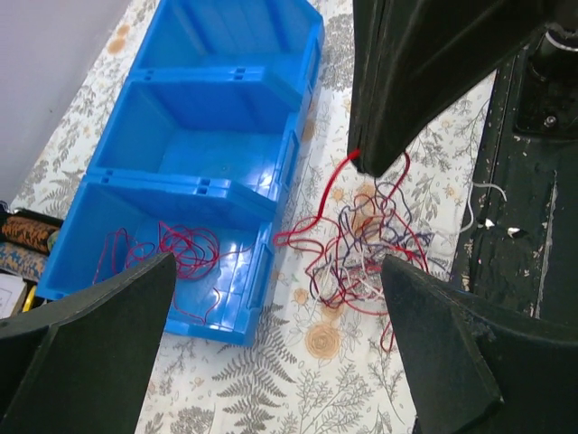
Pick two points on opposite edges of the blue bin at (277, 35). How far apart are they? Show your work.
True size: about 24.8 cm
Edges: (149, 28), (320, 49)
Apparent size = sqrt((320 - 149)^2 + (49 - 28)^2) = 172 px
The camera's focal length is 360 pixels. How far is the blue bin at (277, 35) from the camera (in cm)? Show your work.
Depth = focal length * true size / apparent size = 360 * 24.8 / 172 = 51.9 cm
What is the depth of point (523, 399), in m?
0.06
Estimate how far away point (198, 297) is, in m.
0.46
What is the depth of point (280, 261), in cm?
45.2
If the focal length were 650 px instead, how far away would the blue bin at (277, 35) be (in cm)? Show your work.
Depth = focal length * true size / apparent size = 650 * 24.8 / 172 = 93.7 cm
